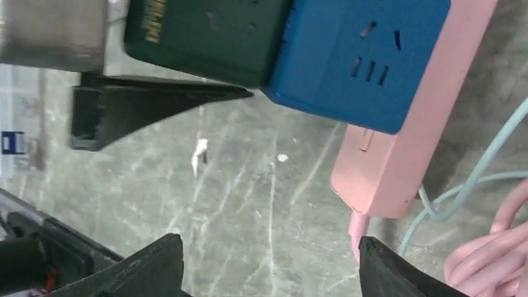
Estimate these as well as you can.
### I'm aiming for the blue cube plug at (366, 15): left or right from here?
Right

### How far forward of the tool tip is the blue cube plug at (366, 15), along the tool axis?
7.0 centimeters

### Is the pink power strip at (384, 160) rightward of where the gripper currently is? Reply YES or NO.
YES

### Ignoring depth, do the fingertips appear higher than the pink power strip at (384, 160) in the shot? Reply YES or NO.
NO

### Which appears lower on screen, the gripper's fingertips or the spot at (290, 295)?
The spot at (290, 295)

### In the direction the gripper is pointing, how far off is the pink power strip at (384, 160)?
5.6 centimeters

